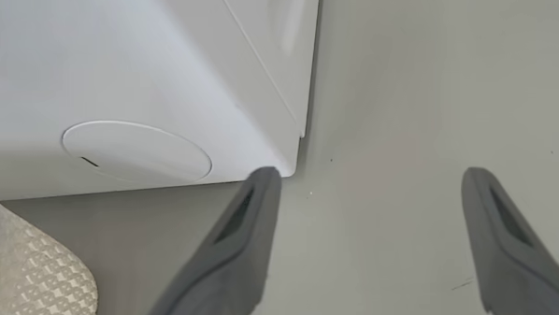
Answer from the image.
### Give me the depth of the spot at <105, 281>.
Around 42.4 cm.

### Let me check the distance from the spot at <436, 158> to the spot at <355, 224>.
Straight line: 8.2 cm.

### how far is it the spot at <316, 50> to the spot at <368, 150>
Straight line: 13.0 cm.

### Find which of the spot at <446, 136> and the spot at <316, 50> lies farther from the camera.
I'd go with the spot at <316, 50>.

